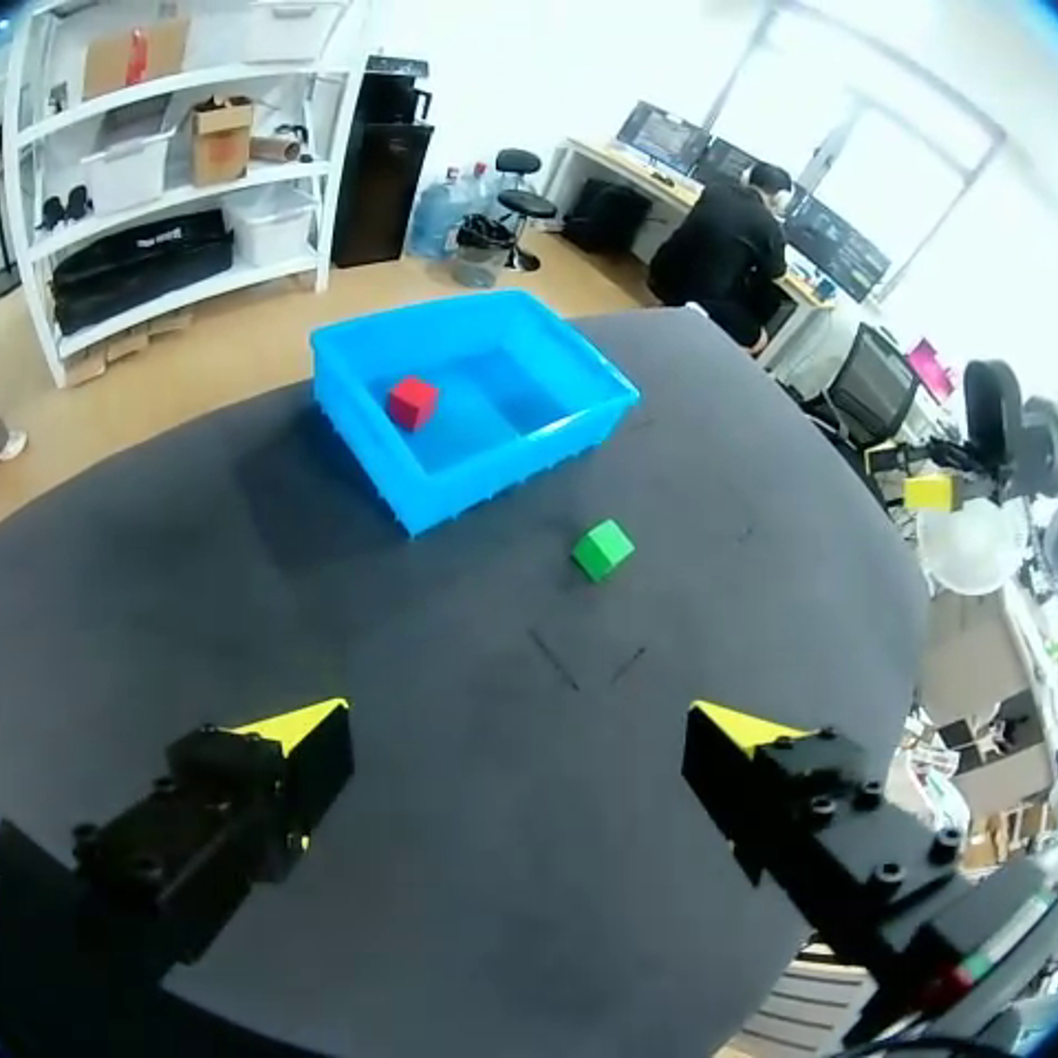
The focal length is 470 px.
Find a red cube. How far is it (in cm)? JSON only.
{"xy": [413, 402], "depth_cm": 34.1}
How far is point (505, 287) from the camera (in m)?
1.89
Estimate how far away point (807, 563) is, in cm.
45.9
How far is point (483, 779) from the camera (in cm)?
25.1
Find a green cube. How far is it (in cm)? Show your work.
Location: (605, 549)
Edge pixels: (578, 569), (622, 533)
Apparent span = √((622 - 578)² + (569 - 533)²) = 57 px
True span ≈ 4.3 cm
Depth = focal length × true span / apparent span = 470 × 4.3 / 57 = 35.5 cm
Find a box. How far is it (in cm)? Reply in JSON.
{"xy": [497, 468], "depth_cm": 30.6}
